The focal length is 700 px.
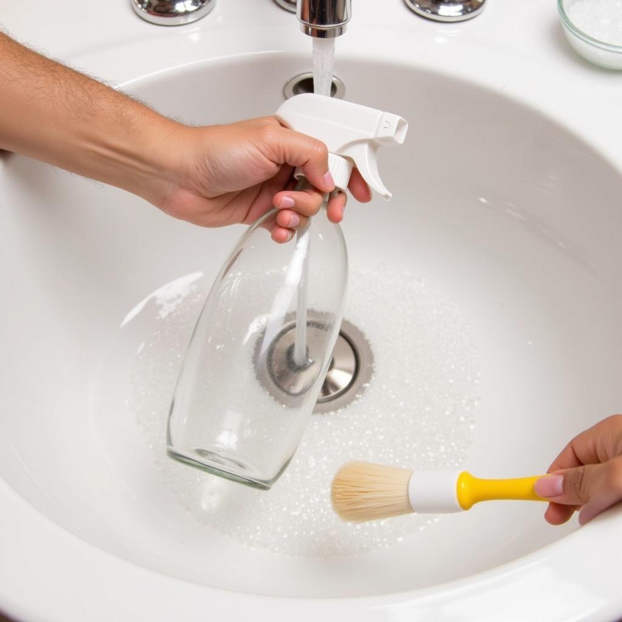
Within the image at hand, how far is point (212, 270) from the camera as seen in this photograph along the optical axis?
0.64 m

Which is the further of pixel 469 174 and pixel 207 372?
pixel 469 174

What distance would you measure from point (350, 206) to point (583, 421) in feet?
0.90

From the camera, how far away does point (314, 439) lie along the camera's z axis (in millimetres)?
552

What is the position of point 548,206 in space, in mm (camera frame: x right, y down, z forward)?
(189, -83, 557)

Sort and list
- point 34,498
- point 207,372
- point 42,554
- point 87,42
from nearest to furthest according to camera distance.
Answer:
point 42,554 < point 34,498 < point 207,372 < point 87,42

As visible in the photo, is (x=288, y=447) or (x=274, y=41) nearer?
(x=288, y=447)

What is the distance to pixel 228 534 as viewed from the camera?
0.49 metres

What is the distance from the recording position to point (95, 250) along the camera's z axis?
0.57 metres

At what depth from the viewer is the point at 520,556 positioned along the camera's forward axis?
1.38 feet

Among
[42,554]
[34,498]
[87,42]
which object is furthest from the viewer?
[87,42]

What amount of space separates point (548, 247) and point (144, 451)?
36 centimetres

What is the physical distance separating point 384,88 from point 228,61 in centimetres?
13

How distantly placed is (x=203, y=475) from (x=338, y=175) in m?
0.24

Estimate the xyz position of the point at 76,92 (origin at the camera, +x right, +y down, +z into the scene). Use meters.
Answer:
(-0.16, -0.15, 0.49)

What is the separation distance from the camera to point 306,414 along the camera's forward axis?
465 mm

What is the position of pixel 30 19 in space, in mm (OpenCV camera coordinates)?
(-233, -242, 581)

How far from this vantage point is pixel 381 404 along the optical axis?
22.5 inches

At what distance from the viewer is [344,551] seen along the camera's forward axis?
484 mm

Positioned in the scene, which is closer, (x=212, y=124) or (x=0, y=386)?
(x=0, y=386)

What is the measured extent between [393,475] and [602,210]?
258 mm

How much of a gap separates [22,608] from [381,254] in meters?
0.42

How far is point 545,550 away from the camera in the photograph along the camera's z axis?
1.09ft
